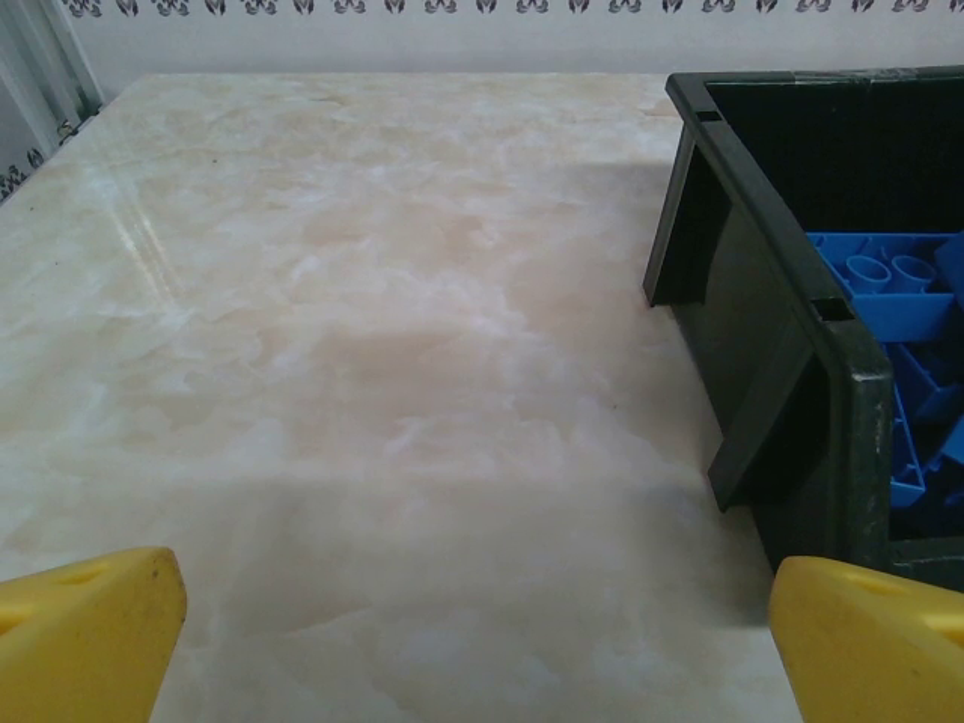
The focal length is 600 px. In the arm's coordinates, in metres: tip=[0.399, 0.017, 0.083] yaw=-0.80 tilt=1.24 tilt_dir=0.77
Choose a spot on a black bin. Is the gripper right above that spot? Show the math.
Black bin: at (788, 154)
Spot straight below the gripper: (473, 710)
Gap right in the image ≈ 0.115 m
Gap up in the image ≈ 0.169 m
Image right, in the arm's axes = (cos(yaw), sin(yaw)) = (cos(-0.80), sin(-0.80)) = (0.697, -0.717)
Image up, in the arm's axes = (-sin(yaw), cos(yaw)) = (0.717, 0.697)
Move = gap right × image right + gap up × image up = 0.115 × (0.697, -0.717) + 0.169 × (0.717, 0.697) = (0.201, 0.035) m
Target = tip + move = (0.399, 0.017) + (0.201, 0.035) = (0.600, 0.052) m
Length of the move = √(0.201² + 0.035²) = 0.204 m
Lined up (within 0.02 m)? 0.204 ≥ 0.02, so no
